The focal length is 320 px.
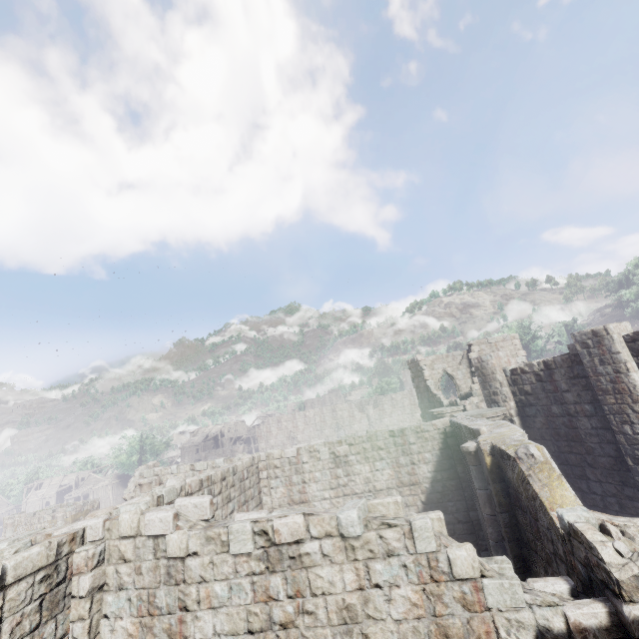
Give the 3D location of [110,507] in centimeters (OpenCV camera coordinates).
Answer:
(-463, 417, 708)

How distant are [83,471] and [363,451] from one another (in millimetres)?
87561

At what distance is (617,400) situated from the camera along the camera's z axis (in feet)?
35.8

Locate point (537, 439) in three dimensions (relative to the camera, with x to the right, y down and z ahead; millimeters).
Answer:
(9559, 5272, 14000)

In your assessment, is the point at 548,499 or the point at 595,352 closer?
the point at 548,499

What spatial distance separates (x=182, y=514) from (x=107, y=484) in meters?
75.9

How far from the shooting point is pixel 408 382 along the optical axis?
79.7 meters

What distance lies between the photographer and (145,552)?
19.7 feet

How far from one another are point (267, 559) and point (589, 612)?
4.84 meters

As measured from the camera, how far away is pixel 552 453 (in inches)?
529

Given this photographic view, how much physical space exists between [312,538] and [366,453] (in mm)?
9511

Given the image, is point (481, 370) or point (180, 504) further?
point (481, 370)

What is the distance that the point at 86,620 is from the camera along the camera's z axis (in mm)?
5621

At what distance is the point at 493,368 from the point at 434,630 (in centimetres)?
1262

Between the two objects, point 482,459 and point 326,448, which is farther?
point 326,448

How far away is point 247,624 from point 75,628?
3.09m

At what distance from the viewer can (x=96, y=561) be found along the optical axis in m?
5.97

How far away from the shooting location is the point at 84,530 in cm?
623

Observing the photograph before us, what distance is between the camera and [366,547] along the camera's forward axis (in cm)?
535

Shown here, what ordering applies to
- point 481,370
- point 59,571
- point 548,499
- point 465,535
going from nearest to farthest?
point 59,571 < point 548,499 < point 465,535 < point 481,370

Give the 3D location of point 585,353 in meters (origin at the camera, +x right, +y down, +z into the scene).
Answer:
(9.74, 1.26, 11.70)

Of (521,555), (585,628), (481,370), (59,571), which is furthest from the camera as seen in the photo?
(481,370)

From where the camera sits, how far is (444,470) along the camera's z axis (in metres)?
13.7
